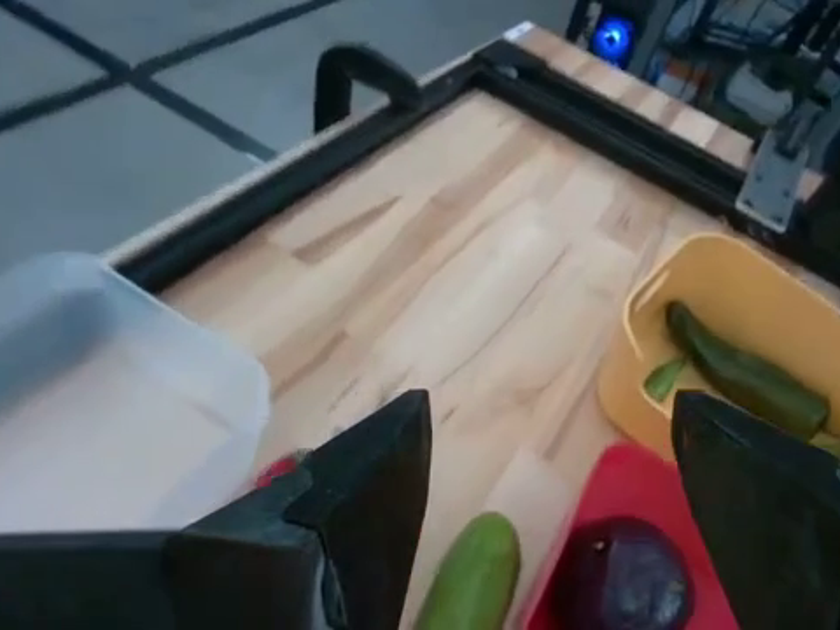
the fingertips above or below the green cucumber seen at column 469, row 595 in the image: above
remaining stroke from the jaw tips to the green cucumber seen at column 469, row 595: 9 cm
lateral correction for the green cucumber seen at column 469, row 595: left
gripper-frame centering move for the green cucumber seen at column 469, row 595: left 2 cm, down 14 cm
